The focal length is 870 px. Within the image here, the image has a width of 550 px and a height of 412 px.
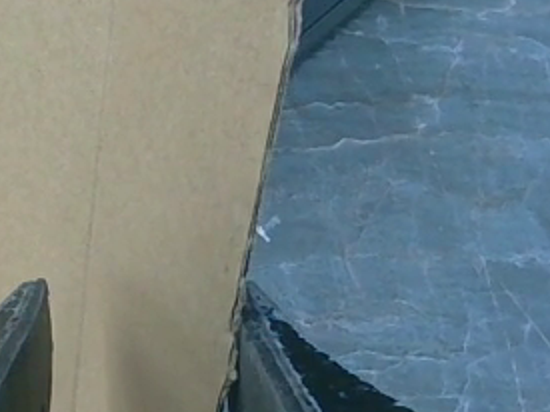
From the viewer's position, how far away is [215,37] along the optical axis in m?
0.129

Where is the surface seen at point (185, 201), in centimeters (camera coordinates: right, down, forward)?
(-1.5, -0.1, 14.3)

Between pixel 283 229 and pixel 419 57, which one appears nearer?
pixel 283 229

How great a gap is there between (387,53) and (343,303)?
0.434ft

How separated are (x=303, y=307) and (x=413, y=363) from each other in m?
0.039

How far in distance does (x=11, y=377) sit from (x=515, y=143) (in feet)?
0.941

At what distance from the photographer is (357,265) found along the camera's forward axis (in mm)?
308

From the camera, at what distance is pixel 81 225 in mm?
177

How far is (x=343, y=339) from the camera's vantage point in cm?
28.7

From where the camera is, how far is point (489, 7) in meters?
0.409

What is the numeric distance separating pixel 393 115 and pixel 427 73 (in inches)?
1.21

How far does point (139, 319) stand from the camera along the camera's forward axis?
16.3 centimetres

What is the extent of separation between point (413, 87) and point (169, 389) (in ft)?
0.785

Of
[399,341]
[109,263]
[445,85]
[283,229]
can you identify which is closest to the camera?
[109,263]

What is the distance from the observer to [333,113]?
1.161 ft

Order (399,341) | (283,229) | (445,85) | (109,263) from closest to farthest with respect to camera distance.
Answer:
(109,263) → (399,341) → (283,229) → (445,85)

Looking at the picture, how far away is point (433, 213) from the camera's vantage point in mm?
327

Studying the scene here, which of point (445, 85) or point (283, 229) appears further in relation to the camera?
point (445, 85)

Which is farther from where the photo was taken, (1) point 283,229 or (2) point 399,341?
(1) point 283,229

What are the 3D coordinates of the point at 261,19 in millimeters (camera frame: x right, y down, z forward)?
(-2, -26, 119)

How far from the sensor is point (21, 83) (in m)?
0.179

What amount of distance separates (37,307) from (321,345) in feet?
0.553

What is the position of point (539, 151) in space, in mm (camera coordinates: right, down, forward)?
(100, -21, 353)
